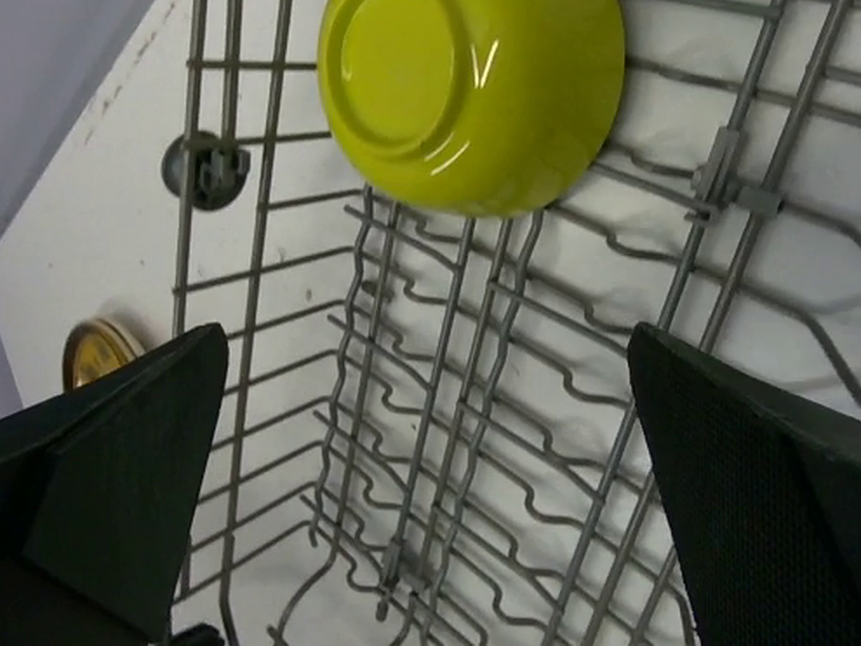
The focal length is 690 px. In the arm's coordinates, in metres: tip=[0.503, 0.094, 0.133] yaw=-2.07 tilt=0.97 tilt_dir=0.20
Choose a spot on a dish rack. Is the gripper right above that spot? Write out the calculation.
Dish rack: at (460, 493)
Spot straight below the gripper: (646, 248)
Error right in the picture ~ -0.080 m
Error up in the picture ~ -0.123 m
Picture right, in the arm's axes = (cos(yaw), sin(yaw)) = (cos(-2.07), sin(-2.07)) = (-0.479, -0.878)
Picture up, in the arm's axes = (-sin(yaw), cos(yaw)) = (0.878, -0.479)
Move = error right * picture right + error up * picture up = -0.080 * (-0.479, -0.878) + (-0.123) * (0.878, -0.479) = (-0.070, 0.129) m
Target = tip + move = (0.503, 0.094) + (-0.070, 0.129) = (0.433, 0.223) m
Length of the move = sqrt((-0.070)**2 + 0.129**2) = 0.147 m
Lined up (within 0.02 m)? 0.147 >= 0.02, so no
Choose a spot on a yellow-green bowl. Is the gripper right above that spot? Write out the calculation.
Yellow-green bowl: at (472, 37)
Spot straight below the gripper: (646, 248)
Error right in the picture ~ -0.026 m
Error up in the picture ~ 0.064 m
Picture right, in the arm's axes = (cos(yaw), sin(yaw)) = (cos(-2.07), sin(-2.07)) = (-0.479, -0.878)
Picture up, in the arm's axes = (-sin(yaw), cos(yaw)) = (0.878, -0.479)
Move = error right * picture right + error up * picture up = -0.026 * (-0.479, -0.878) + 0.064 * (0.878, -0.479) = (0.069, -0.008) m
Target = tip + move = (0.503, 0.094) + (0.069, -0.008) = (0.572, 0.086) m
Length of the move = sqrt(0.069**2 + (-0.008)**2) = 0.069 m
Lined up (within 0.02 m)? 0.069 >= 0.02, so no
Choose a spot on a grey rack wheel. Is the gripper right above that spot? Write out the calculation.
Grey rack wheel: at (220, 176)
Spot straight below the gripper: (646, 248)
Error right in the picture ~ -0.128 m
Error up in the picture ~ 0.020 m
Picture right, in the arm's axes = (cos(yaw), sin(yaw)) = (cos(-2.07), sin(-2.07)) = (-0.479, -0.878)
Picture up, in the arm's axes = (-sin(yaw), cos(yaw)) = (0.878, -0.479)
Move = error right * picture right + error up * picture up = -0.128 * (-0.479, -0.878) + 0.020 * (0.878, -0.479) = (0.079, 0.103) m
Target = tip + move = (0.503, 0.094) + (0.079, 0.103) = (0.582, 0.197) m
Length of the move = sqrt(0.079**2 + 0.103**2) = 0.130 m
Lined up (within 0.02 m)? 0.130 >= 0.02, so no
